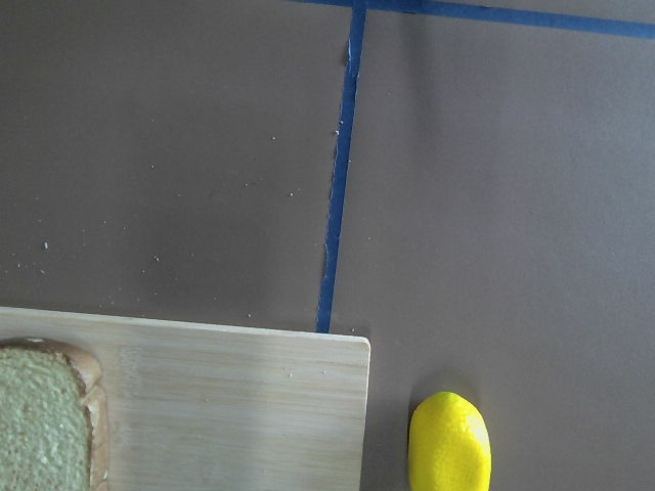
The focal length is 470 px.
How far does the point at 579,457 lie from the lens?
350 mm

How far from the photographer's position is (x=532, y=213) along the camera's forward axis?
0.345 meters

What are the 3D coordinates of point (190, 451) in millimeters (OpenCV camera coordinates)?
(-100, 152, 344)

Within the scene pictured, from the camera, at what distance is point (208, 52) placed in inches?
13.67

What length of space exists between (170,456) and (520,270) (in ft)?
0.953

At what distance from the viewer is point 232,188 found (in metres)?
0.351

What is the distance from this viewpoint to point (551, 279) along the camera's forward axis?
346 mm

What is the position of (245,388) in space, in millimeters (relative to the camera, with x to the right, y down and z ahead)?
(-60, 105, 342)

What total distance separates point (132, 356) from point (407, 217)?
8.86 inches

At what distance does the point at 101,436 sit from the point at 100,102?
244 mm

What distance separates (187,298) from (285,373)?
93mm

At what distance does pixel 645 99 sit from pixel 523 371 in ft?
0.711

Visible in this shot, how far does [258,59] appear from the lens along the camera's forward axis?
346mm

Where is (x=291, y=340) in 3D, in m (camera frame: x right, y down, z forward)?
(-0.026, 0.070, 0.341)

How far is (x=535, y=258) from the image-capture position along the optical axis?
0.346m

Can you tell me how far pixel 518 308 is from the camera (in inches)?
13.69

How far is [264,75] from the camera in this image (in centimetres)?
34.6

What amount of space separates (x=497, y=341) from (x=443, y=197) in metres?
0.113
